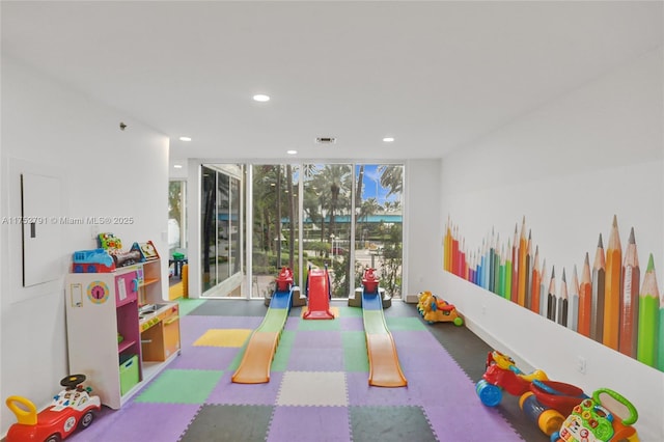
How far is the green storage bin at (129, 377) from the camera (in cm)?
286.4
